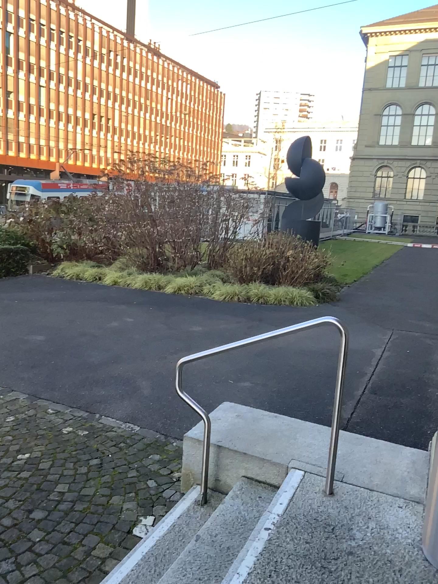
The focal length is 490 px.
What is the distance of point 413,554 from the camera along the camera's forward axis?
223 centimetres

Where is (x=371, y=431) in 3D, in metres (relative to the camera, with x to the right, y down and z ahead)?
(1.41, 1.33, 4.45)

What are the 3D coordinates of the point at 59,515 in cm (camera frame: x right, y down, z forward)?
(-97, 141, 298)

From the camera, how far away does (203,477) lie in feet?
10.2

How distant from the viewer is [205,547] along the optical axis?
2410 millimetres

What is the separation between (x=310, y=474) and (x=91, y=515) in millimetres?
1366

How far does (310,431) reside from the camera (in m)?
3.40

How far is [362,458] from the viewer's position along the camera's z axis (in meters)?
3.08

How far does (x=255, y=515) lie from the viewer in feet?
8.62

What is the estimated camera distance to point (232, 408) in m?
3.70

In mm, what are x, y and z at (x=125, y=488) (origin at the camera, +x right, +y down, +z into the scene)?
(-628, 1374, 3293)

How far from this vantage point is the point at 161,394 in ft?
16.0

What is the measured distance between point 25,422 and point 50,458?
0.70 meters

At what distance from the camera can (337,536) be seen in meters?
2.34
